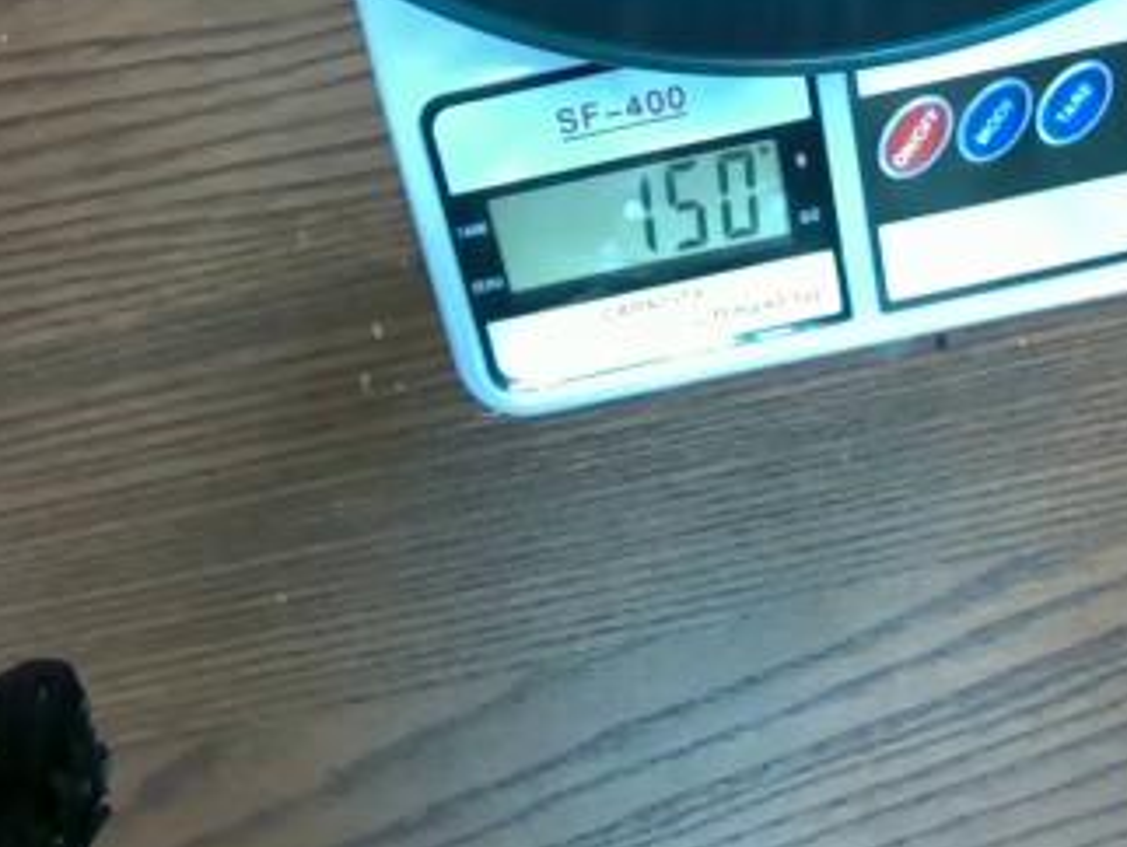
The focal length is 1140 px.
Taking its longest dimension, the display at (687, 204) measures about 5.2 centimeters.
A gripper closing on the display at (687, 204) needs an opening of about 1.8 centimeters.
